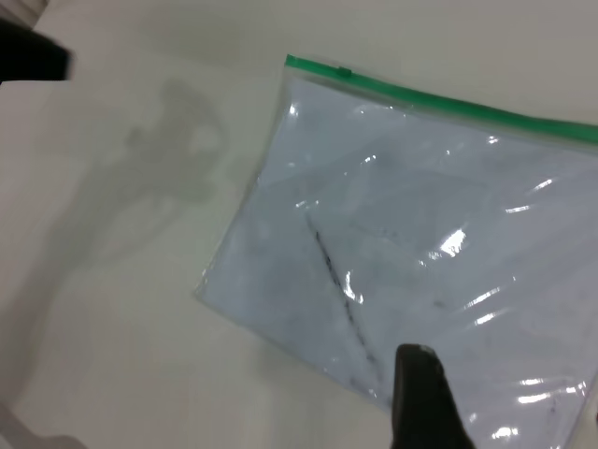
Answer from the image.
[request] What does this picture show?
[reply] A clear plastic bag with a green zip seal lies on a pale surface, with black gripper fingers at the edges of the view and a shadow on the left.
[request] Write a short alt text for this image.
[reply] A clear zip bag with a green seal on a pale surface, seen between black gripper fingers.
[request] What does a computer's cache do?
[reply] It keeps recently or often used data close at hand so it can be reached faster.
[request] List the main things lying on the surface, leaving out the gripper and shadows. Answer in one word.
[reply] Bag
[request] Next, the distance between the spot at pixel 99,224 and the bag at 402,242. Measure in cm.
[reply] 31.9
